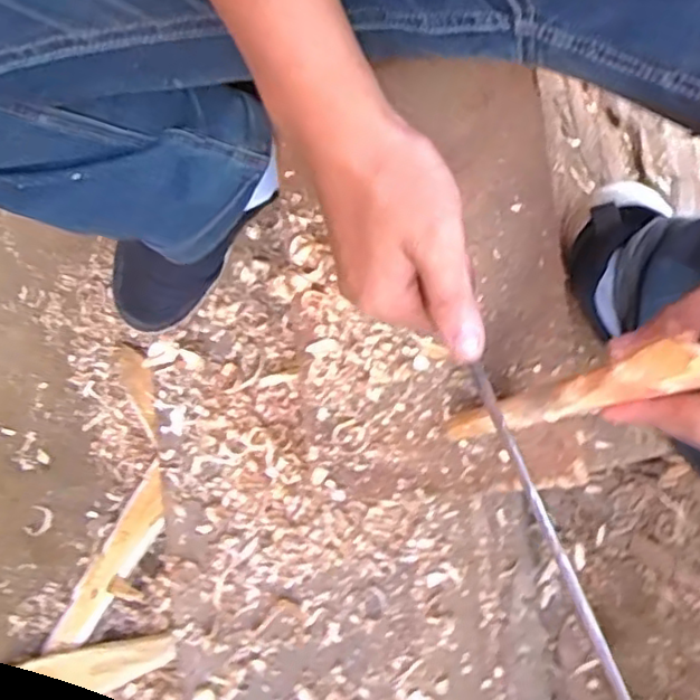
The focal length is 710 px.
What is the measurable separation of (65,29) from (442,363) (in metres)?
0.29

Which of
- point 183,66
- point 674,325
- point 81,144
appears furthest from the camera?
point 81,144

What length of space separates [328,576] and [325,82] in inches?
18.16

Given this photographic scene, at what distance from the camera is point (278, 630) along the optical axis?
631 mm

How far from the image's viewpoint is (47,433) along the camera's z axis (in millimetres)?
832

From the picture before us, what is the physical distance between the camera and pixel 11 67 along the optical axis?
31.6 centimetres

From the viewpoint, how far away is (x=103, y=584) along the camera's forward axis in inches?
32.05

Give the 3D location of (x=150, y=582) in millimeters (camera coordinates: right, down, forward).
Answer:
(-232, 269, 829)

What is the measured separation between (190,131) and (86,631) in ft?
2.02

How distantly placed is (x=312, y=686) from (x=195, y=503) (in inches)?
7.48

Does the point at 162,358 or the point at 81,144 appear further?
the point at 162,358

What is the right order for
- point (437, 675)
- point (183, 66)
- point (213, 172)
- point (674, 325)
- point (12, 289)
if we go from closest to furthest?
point (674, 325) < point (183, 66) < point (213, 172) < point (437, 675) < point (12, 289)

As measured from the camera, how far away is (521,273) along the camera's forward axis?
1.511ft

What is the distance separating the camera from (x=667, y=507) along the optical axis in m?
0.69

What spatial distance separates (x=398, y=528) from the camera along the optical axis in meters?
0.63

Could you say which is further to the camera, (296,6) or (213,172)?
(213,172)

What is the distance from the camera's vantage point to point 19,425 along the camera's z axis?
821mm

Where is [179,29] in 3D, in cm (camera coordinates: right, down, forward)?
(-8.0, -15.0, 33.4)

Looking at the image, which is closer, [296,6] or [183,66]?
[296,6]

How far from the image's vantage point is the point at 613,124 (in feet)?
2.03

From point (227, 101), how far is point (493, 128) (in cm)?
19.3

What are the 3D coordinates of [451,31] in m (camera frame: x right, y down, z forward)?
(0.052, -0.162, 0.365)

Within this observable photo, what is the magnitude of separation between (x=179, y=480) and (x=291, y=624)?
163 millimetres
